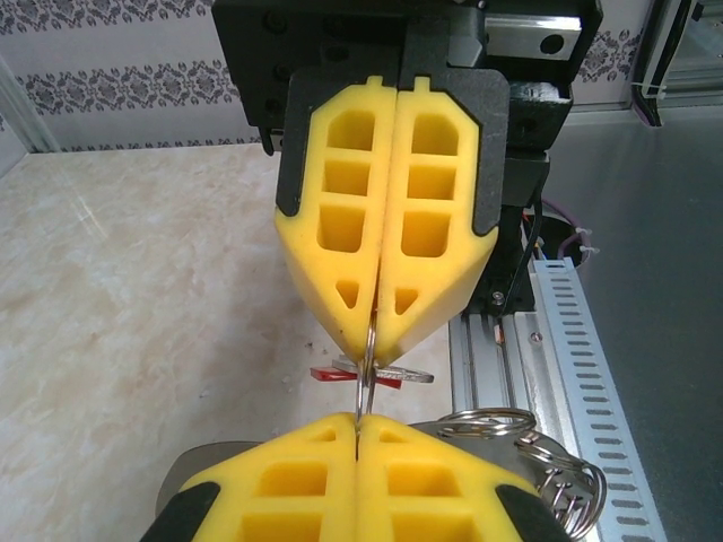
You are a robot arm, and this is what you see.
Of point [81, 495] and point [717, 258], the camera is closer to point [81, 495].
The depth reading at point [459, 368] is 38.2 cm.
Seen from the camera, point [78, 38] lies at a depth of 69.4 cm.
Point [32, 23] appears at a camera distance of 68.5 cm.
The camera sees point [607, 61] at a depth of 62.2 cm.
